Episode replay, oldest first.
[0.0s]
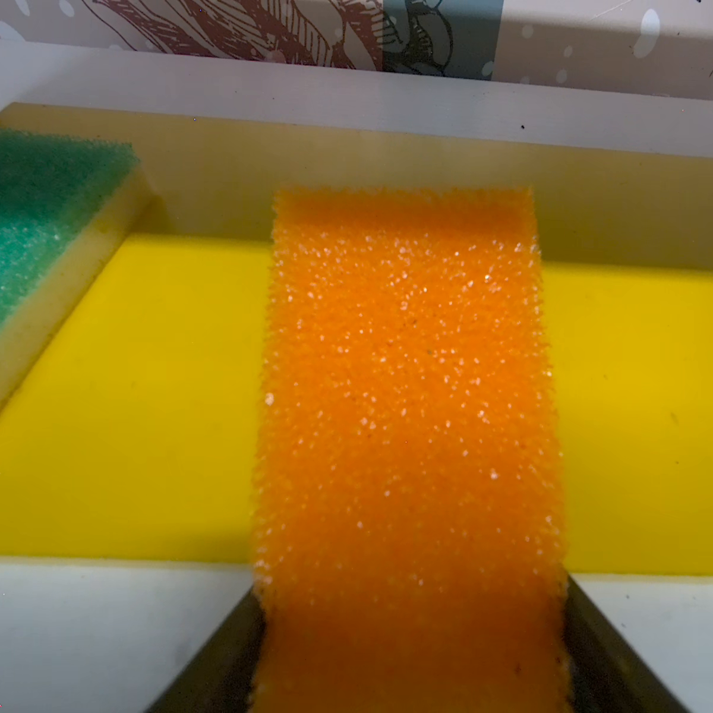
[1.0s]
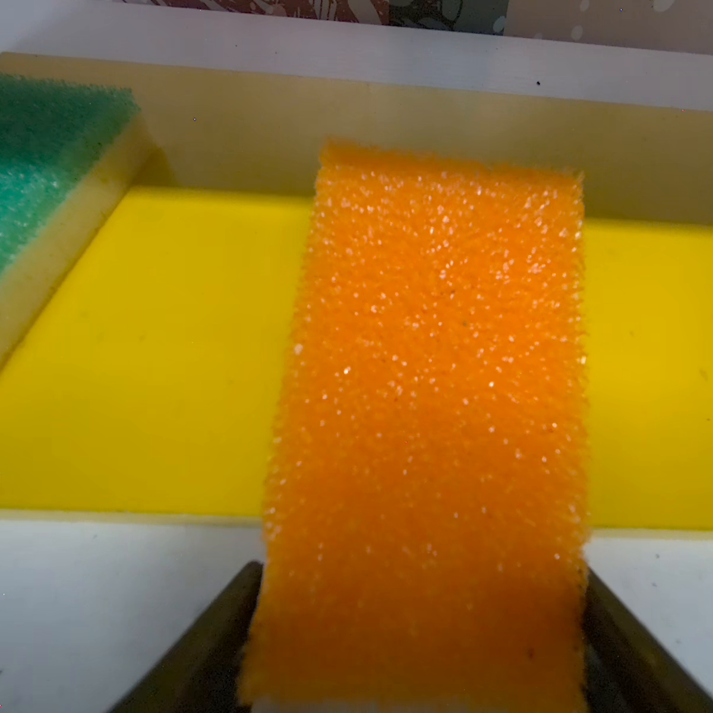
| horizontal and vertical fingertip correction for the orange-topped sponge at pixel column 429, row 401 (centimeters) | right by 0.5 / up by 3.9 |
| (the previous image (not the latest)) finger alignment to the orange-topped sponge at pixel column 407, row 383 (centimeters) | right by 0.0 / up by 3.9 |
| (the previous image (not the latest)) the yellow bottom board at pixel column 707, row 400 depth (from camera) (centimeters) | 14.1 |
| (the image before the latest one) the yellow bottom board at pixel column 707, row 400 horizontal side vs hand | right |
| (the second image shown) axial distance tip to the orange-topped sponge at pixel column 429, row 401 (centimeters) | 1.1 |
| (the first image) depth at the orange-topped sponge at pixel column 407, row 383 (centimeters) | 9.2 |
